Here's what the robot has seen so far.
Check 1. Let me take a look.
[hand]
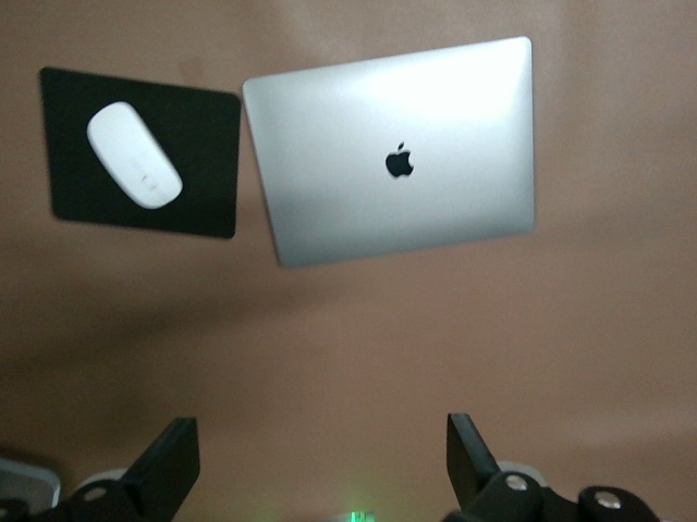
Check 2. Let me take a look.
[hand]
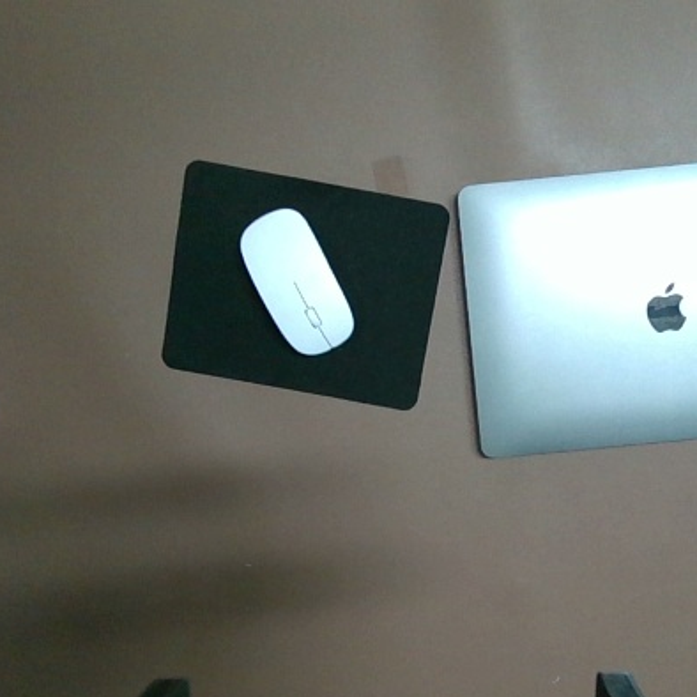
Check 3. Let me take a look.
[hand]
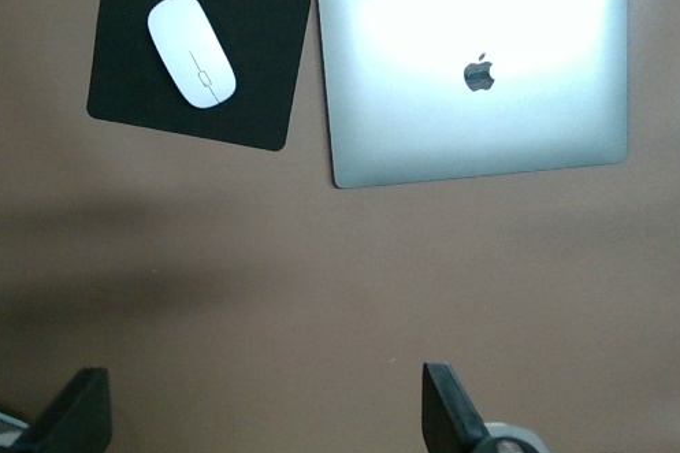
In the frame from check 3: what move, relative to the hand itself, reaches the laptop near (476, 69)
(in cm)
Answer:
18.4 cm to the right, 13.7 cm up and 37.8 cm forward
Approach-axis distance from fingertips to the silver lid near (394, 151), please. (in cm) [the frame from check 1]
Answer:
31.4 cm
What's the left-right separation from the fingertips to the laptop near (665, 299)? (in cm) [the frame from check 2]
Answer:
18.4 cm to the right
